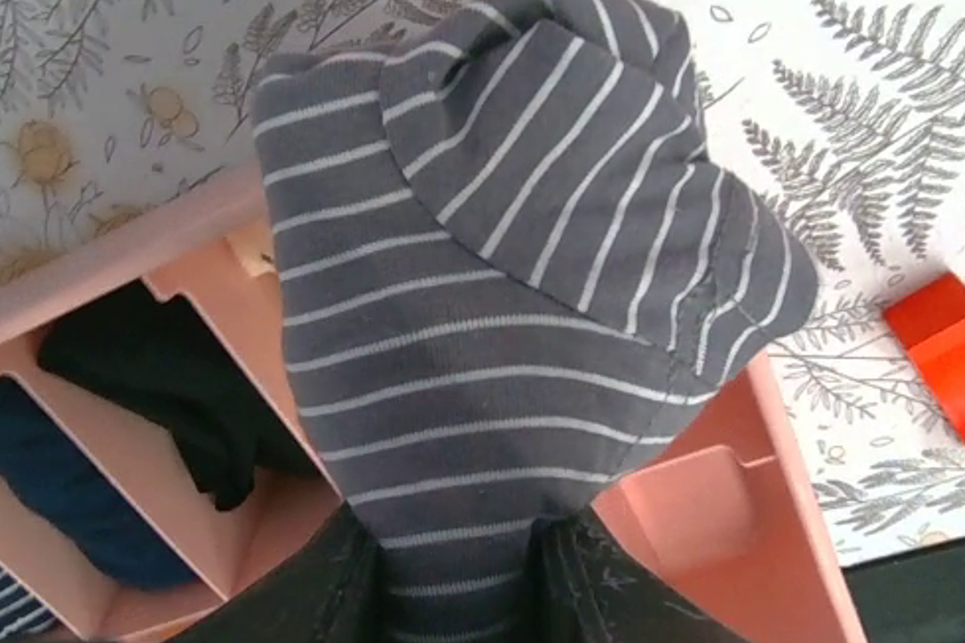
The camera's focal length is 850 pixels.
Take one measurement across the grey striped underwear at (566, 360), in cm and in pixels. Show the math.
True size ≈ 8.1 cm
Opposite edges: (302, 423), (809, 304)
Apparent size = √((809 - 302)² + (423 - 304)²) = 521 px
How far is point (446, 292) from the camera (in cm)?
11.4
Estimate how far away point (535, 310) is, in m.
0.116
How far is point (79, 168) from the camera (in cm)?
26.5
